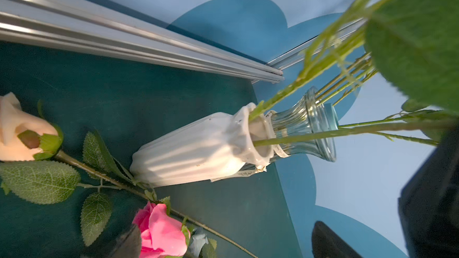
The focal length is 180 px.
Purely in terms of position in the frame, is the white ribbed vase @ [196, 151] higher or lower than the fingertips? higher
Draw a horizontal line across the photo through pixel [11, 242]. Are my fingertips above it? yes
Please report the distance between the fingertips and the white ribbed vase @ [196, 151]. 8.1 cm
